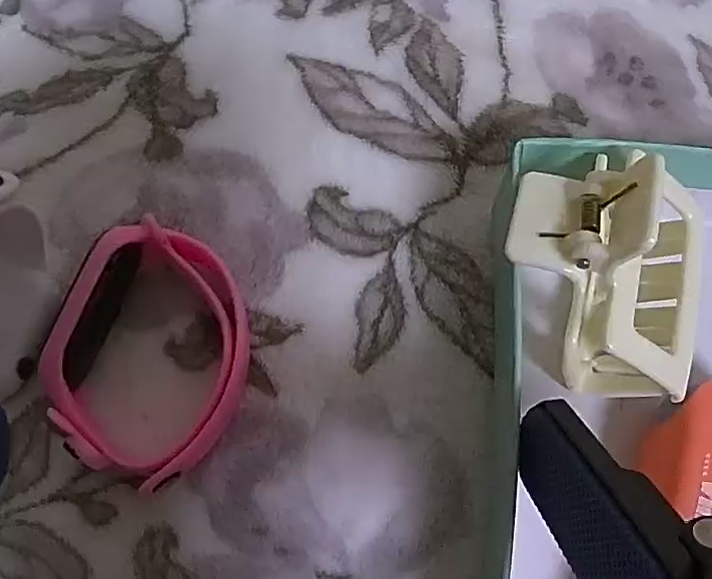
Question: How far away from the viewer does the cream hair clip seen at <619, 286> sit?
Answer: approximately 11.8 cm

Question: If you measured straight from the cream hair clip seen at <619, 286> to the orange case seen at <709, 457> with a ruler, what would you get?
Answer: approximately 4.7 cm

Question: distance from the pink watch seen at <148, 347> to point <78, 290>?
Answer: approximately 2.4 cm

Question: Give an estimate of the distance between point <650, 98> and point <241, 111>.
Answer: approximately 13.6 cm

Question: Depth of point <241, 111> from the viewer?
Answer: approximately 18.0 cm

